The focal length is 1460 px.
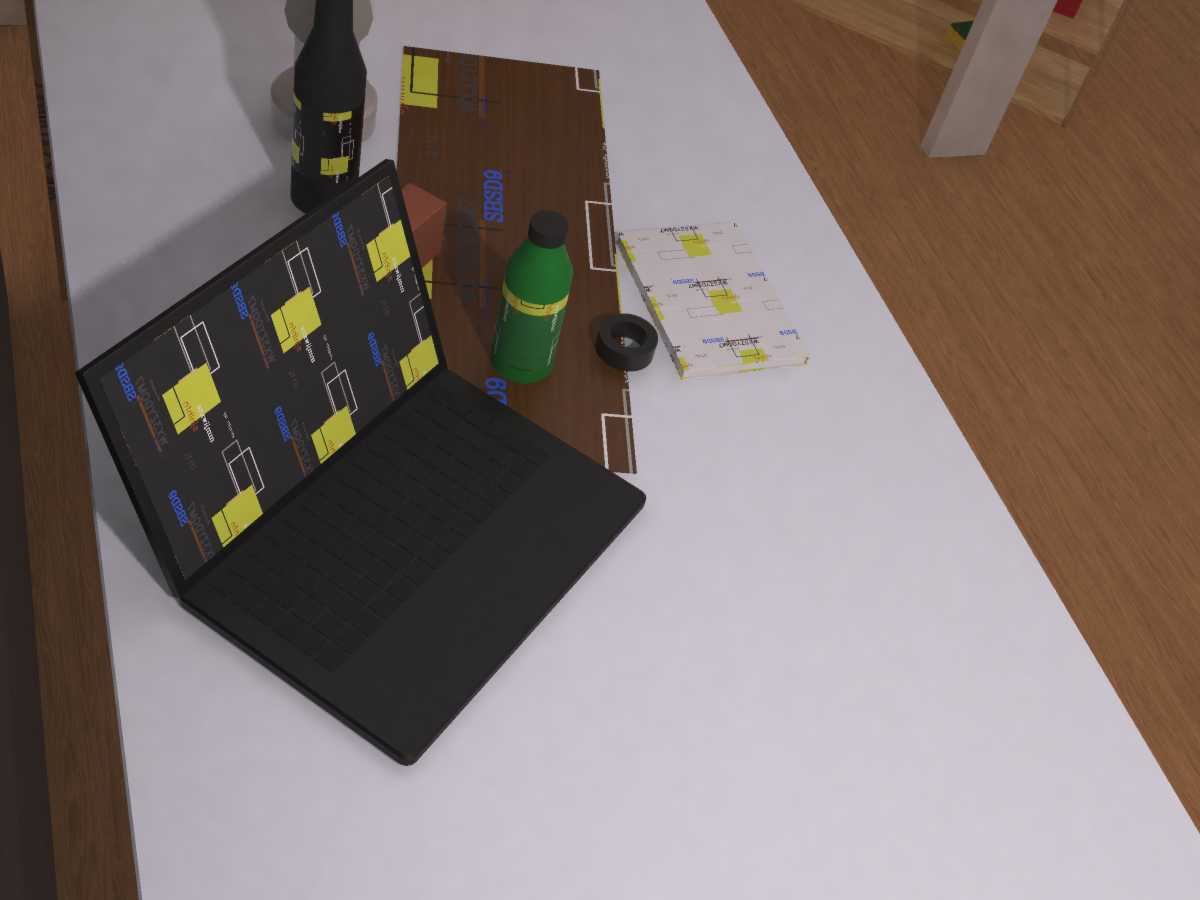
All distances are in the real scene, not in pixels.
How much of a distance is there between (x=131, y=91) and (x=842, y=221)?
1.459 meters

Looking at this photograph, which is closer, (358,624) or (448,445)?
(358,624)

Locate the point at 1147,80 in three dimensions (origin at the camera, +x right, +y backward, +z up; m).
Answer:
(1.147, -3.061, 0.774)

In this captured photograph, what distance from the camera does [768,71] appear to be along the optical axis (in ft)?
9.251

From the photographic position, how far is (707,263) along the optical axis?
1350 millimetres

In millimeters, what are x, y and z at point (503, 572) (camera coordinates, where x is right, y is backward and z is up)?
(-71, -1074, -90)

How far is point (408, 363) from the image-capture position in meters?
1.157

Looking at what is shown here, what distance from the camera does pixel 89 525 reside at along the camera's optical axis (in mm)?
1852

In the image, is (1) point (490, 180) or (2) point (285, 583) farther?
(1) point (490, 180)

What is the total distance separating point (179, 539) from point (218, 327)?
0.147 metres

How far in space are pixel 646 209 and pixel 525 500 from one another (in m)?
0.404

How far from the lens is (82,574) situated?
1803 millimetres

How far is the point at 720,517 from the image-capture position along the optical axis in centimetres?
116.6

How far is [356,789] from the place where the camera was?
0.955 meters

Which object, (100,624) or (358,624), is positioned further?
(100,624)

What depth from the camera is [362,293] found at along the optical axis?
3.593 feet

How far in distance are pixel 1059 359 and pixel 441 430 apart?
1548 mm
